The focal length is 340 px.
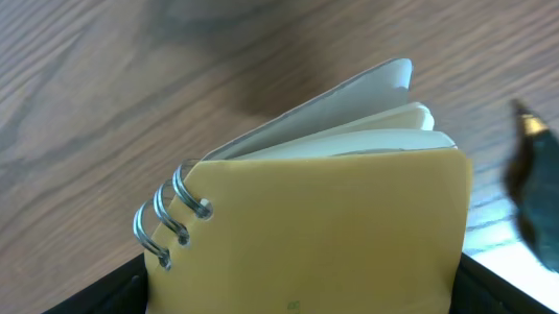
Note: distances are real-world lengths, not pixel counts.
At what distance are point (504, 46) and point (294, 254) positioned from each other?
17.6 centimetres

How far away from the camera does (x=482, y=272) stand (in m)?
0.075

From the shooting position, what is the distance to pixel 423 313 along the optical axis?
3.24 inches

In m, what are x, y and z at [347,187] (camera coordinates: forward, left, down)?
(0.075, -0.015, 0.007)

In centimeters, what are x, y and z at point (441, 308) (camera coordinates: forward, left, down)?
(8.2, -4.0, 3.7)

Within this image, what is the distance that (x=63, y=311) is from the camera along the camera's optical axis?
6.3 centimetres

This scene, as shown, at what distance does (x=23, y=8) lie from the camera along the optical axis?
0.261m

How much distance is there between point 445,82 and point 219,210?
16.6 cm

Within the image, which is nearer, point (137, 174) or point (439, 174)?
point (439, 174)

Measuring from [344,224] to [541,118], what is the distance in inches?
6.70

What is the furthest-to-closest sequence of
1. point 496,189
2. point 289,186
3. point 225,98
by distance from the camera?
point 225,98, point 496,189, point 289,186

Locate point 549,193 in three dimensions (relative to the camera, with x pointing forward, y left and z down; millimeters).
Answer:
(172, -144, 20)

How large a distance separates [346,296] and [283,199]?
0.095 ft

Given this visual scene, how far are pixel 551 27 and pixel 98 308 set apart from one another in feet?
0.749

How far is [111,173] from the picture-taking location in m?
0.270

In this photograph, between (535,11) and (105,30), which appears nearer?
(535,11)

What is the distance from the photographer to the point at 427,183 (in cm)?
7.6

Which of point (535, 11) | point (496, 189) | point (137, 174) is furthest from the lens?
point (137, 174)

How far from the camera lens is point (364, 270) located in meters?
0.080

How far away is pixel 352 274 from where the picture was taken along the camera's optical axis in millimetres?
80

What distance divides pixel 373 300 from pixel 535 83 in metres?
0.169

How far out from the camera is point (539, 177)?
172mm

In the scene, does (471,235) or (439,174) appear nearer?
(439,174)
